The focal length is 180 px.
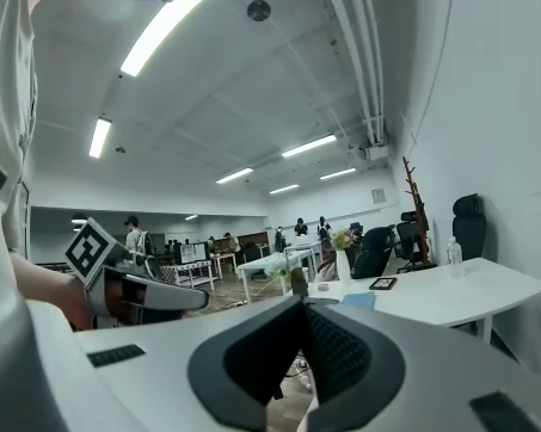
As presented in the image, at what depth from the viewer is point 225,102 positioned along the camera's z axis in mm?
2980

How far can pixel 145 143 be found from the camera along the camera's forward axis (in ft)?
12.311

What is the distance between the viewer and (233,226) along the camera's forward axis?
18.548ft

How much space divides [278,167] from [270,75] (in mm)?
3087

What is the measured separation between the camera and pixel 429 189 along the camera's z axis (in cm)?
187.5

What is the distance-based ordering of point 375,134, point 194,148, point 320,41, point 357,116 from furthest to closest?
point 194,148, point 357,116, point 375,134, point 320,41

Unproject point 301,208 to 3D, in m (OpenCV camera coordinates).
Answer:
(0.931, -0.233, 5.344)

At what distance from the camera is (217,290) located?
4.166m

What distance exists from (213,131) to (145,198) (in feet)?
7.512

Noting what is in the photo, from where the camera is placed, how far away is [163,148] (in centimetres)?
411.7

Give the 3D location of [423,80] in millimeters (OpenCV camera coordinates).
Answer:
(1401, -1313, 1048)

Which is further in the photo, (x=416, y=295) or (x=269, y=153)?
(x=269, y=153)

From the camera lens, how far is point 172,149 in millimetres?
4255

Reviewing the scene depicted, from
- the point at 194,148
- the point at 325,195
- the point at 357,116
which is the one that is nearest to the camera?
the point at 357,116

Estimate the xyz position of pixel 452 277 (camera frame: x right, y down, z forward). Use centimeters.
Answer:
(82.3, 30.8, 55.4)

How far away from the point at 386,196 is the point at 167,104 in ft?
18.675

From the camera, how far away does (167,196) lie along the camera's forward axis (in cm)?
454.4

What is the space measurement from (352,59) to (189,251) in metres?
4.758

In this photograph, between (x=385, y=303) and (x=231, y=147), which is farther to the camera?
(x=231, y=147)

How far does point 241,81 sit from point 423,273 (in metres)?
3.400

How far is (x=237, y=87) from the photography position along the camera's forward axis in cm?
268.0

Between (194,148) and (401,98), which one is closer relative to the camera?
(401,98)

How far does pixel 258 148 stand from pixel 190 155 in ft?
6.175
